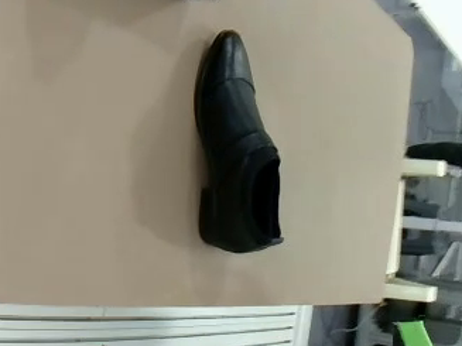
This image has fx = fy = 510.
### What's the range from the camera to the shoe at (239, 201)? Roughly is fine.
about 23 in

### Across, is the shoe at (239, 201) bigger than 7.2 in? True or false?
false

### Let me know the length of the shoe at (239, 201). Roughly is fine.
about 11 in

